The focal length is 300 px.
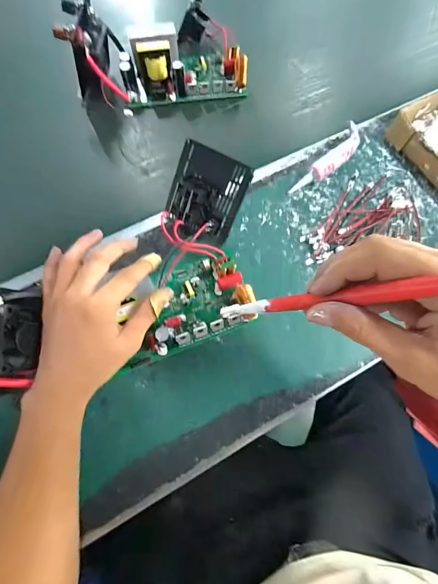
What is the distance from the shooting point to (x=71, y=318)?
0.252m

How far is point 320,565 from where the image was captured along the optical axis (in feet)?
1.052

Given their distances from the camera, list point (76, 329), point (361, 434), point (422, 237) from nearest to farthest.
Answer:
point (76, 329), point (422, 237), point (361, 434)

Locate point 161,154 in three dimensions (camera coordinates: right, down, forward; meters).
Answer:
(-0.084, -0.200, 0.431)

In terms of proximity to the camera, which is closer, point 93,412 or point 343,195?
point 93,412

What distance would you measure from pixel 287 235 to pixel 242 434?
24.2 centimetres

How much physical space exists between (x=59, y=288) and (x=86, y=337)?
0.193 ft

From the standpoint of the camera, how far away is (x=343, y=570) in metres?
0.312

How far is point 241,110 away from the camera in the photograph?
0.462 m

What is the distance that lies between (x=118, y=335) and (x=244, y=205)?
0.766 feet

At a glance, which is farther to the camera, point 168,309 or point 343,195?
point 343,195

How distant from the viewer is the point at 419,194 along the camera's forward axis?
408 millimetres

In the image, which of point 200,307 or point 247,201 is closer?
point 200,307

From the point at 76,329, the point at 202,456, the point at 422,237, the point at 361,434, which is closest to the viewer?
the point at 76,329

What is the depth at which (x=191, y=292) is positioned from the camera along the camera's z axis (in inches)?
13.15

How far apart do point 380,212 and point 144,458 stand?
405mm

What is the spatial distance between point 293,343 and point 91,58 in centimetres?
45.6

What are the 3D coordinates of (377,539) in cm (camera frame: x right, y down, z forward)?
(23.1, 36.0, 43.0)

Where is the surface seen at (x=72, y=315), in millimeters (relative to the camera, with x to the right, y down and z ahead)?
(-125, 20, 252)

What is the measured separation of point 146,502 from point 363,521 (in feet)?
1.178

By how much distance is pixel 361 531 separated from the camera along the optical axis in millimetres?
442

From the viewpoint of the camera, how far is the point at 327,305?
0.173 metres

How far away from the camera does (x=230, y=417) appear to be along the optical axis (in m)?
0.312
